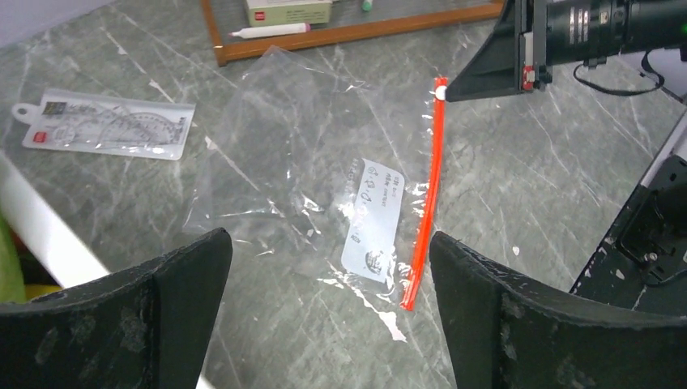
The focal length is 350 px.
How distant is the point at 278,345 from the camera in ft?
1.109

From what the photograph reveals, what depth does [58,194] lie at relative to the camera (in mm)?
373

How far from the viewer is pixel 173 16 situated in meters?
0.501

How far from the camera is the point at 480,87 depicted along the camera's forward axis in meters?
0.367

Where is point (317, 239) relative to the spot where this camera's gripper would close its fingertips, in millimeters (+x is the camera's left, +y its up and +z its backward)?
(22, -30, -239)

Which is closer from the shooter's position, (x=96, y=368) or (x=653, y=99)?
(x=96, y=368)

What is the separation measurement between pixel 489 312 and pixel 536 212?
1.341ft

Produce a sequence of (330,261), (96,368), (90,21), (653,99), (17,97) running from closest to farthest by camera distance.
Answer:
(96,368) → (330,261) → (17,97) → (90,21) → (653,99)

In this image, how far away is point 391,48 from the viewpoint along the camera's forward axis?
0.529m

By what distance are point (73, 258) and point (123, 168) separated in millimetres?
214

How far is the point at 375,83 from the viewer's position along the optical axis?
0.496 metres

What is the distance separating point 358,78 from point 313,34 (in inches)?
3.47

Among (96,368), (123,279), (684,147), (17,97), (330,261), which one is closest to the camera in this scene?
(96,368)

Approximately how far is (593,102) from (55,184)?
0.731 meters

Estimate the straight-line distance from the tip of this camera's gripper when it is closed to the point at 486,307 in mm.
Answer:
75

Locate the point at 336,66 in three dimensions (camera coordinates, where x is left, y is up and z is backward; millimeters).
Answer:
(9, 187, -500)

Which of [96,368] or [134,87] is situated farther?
[134,87]

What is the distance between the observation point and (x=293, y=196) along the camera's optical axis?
16.00 inches

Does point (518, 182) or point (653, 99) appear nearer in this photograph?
point (518, 182)

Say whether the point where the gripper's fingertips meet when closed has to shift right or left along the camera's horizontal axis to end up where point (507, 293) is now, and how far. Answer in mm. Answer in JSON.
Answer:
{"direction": "right", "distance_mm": 45}

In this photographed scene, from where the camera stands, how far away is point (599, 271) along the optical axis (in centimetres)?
41.3

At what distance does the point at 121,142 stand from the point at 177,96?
8.9 cm

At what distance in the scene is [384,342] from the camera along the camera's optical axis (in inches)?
13.84

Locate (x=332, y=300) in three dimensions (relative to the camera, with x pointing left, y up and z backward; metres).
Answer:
(0.010, -0.107, -0.362)

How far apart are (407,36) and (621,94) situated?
1.162 feet

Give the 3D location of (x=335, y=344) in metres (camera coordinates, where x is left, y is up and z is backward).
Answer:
(0.007, -0.146, -0.345)

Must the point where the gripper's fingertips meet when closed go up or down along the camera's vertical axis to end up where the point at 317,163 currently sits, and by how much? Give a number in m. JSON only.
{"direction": "up", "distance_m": 0.058}
